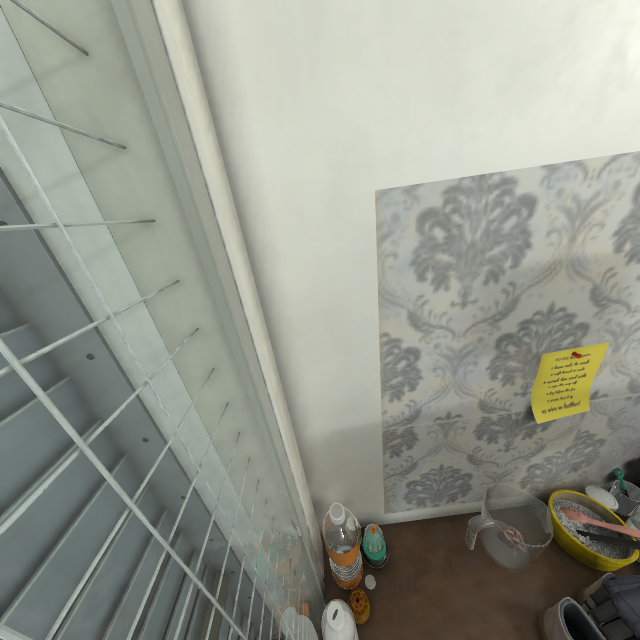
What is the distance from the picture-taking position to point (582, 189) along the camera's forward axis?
31.2cm

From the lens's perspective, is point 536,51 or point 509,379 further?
point 509,379

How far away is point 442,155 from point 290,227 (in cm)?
20.9

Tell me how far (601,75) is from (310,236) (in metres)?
0.375

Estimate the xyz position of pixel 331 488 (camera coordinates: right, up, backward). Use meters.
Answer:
(0.028, -0.410, -0.564)

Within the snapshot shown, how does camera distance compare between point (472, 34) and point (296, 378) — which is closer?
point (472, 34)

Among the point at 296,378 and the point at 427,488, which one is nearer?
the point at 296,378

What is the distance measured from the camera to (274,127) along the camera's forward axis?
0.878 ft

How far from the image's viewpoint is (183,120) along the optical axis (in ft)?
0.617

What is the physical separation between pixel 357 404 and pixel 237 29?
1.746 feet

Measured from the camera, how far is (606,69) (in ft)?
0.858

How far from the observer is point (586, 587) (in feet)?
1.594

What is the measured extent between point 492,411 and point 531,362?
0.415 feet

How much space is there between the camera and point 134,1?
0.146 m

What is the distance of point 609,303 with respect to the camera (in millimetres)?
388

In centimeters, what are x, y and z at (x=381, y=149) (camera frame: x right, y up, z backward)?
(7.5, 20.8, -28.2)

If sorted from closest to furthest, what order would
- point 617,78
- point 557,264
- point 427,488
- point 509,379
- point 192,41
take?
point 192,41 → point 617,78 → point 557,264 → point 509,379 → point 427,488

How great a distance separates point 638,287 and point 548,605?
662mm

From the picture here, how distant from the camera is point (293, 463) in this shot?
43.0 centimetres

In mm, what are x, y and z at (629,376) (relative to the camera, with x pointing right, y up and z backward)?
(614, -112, -460)

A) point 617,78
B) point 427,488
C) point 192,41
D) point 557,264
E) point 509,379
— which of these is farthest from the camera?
point 427,488

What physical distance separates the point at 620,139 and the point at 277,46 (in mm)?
428

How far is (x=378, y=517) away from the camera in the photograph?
2.065 ft
